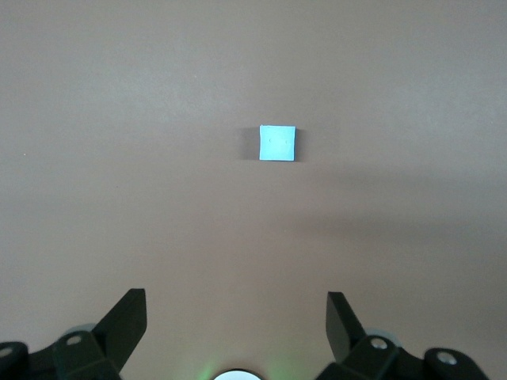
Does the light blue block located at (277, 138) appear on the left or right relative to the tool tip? right
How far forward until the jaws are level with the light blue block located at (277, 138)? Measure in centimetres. about 38.3 centimetres
